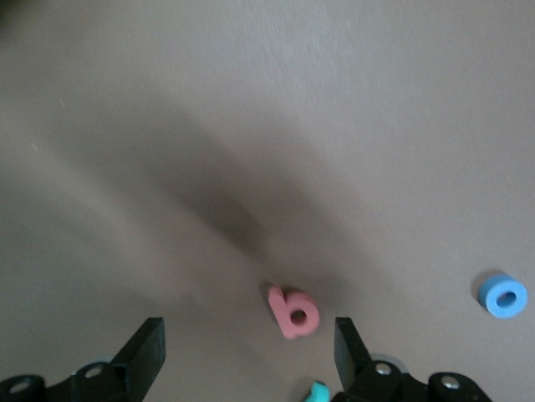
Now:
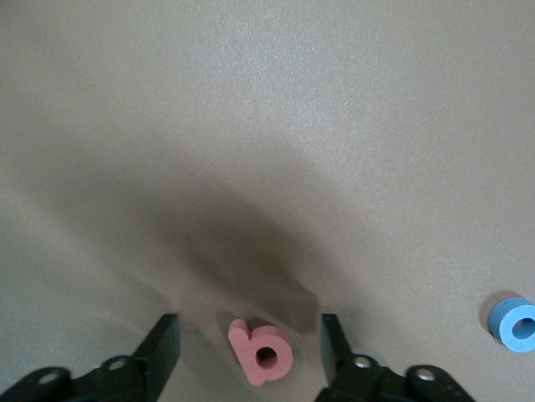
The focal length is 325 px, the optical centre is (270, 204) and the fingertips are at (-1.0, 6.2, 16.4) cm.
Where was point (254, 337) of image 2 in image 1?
[288, 301]
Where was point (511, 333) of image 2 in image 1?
[495, 303]
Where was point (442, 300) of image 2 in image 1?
[441, 275]
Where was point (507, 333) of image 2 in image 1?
[492, 303]
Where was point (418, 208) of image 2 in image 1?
[417, 192]
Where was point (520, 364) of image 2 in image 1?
[501, 327]
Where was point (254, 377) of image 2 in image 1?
[288, 332]
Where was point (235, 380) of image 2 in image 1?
[272, 334]
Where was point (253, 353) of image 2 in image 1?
[288, 313]
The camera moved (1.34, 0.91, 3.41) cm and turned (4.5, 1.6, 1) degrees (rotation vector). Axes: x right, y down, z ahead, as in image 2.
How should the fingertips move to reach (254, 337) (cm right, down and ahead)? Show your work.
In image 1: (288, 301)
Lens distortion: small
With the camera's turn undone = (288, 301) rotated by (-4.5, -1.6, -1) degrees = (281, 329)
Parallax in x = 281 − 254 = 27 px
Pixels from centre = 281 − 270 = 11 px
Depth = (focal length × move right − pixels from centre × move ahead) / parallax = (325 × 1.34 − 11 × 3.41) / 27 = (435.5 − 37.51) / 27 = 397.99 / 27 = 14.7 cm
Right of the camera = (x − centre x) × depth / focal length = (254 − 270) × 14.7 / 325 = -0.7 cm
Down from the camera = (y − centre y) × depth / focal length = (337 − 204) × 14.7 / 325 = 6.0 cm
Offset = (right, down, depth) − fingertips = (-0.7, 6.0, 14.7) − (-1.0, 6.2, 16.4) = (0.3, -0.2, -1.7) cm
Is that point where the fingertips would close? yes
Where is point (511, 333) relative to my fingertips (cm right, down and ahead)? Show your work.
In image 1: (495, 303)
Lens distortion: small
With the camera's turn undone = (495, 303) rotated by (-4.5, -1.6, -1) degrees = (490, 325)
Parallax in x = 490 − 511 = -21 px
Pixels from centre = 490 − 270 = 220 px
Depth = (focal length × move right − pixels from centre × move ahead) / parallax = (325 × 1.34 − 220 × 3.41) / (-21) = (435.5 − 750.2) / (-21) = -314.7 / (-21) = 15.0 cm
Right of the camera ≈ 11.3 cm
Down from the camera ≈ 6.0 cm
Offset = (right, down, depth) − fingertips = (11.3, 6.0, 15.0) − (-1.0, 6.2, 16.4) = (12.3, -0.2, -1.4) cm
Is that point where the fingertips would close? no
